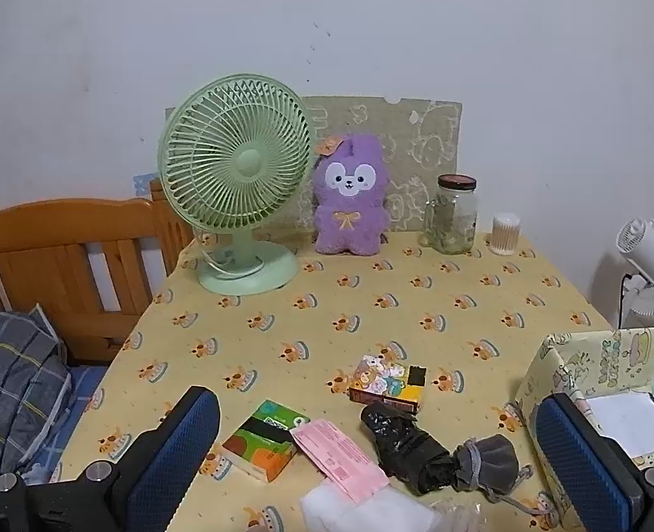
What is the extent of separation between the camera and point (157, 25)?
2.008 ft

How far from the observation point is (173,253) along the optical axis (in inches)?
31.19

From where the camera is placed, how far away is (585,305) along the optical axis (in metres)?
0.52

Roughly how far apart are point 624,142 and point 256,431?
0.96 meters

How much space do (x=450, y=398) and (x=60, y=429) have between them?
0.85 m

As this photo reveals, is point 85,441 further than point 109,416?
No

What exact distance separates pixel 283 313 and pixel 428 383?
23.1 centimetres

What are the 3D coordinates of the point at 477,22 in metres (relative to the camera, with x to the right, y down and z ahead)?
(0.277, -0.487, 0.606)

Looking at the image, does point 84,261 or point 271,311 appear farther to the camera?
point 84,261

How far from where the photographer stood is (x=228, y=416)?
369 mm

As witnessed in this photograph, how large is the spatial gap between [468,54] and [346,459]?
2.374ft

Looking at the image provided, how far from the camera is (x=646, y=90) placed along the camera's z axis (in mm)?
618

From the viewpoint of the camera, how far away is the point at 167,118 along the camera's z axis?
70.0cm

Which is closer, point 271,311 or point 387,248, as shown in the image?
point 271,311

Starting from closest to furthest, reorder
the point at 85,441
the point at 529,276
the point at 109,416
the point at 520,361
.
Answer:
the point at 85,441, the point at 109,416, the point at 520,361, the point at 529,276

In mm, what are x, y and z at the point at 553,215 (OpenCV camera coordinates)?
(523, -124, 779)

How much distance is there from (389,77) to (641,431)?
702mm

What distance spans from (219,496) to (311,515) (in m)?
0.09

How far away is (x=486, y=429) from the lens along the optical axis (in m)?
0.33

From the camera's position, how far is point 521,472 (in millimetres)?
277

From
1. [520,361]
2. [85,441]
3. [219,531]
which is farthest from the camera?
[520,361]

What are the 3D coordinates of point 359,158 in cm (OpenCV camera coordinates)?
(5.7, -19.7, 68.7)

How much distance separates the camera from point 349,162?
0.69 meters
